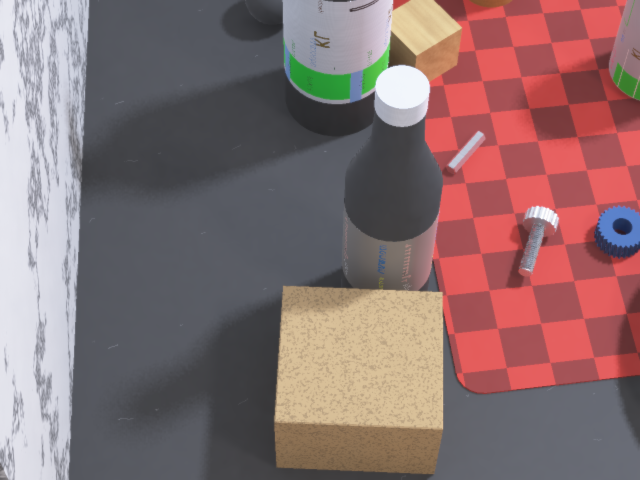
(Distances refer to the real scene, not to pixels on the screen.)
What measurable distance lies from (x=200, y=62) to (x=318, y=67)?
137 millimetres

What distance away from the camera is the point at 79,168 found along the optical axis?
3.355 feet

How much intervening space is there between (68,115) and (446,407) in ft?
1.070

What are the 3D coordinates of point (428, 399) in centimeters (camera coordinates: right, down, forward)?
(6.6, 9.7, 86.1)

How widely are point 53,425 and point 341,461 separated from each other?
7.18 inches

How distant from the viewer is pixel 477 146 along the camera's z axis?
1.040m

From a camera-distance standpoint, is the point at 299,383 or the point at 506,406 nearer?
the point at 299,383

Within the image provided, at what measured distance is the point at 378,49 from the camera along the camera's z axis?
0.986m

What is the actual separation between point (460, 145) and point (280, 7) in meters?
0.174

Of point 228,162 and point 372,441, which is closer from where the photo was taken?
point 372,441

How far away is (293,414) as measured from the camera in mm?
856

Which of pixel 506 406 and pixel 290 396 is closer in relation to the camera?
pixel 290 396

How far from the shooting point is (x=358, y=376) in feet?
2.852

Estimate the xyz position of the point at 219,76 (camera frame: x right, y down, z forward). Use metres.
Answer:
(-0.077, -0.125, 1.080)

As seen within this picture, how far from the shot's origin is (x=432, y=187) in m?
0.849

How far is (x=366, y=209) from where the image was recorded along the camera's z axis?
851 mm

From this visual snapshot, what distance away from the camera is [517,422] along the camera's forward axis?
0.932 metres
